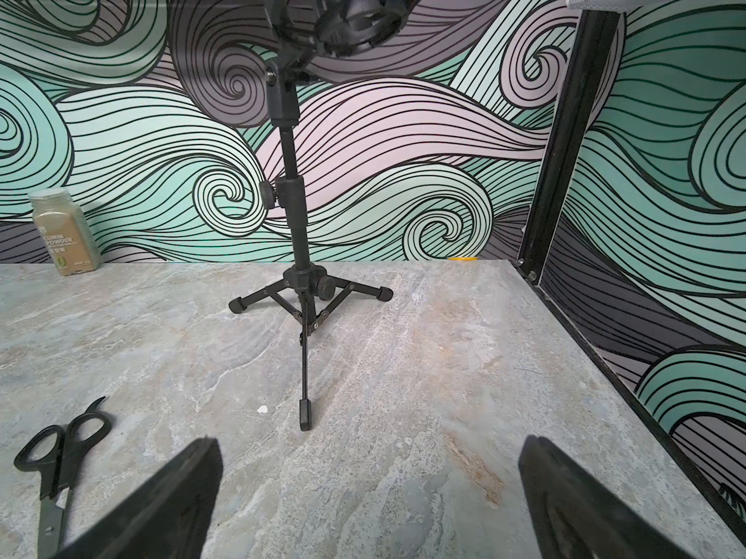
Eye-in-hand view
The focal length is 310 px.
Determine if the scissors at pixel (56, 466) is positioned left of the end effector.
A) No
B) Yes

B)

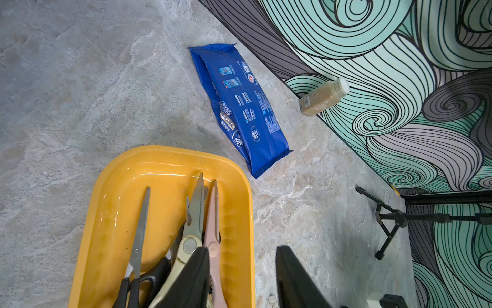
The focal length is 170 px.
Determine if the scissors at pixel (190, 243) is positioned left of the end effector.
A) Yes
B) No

A)

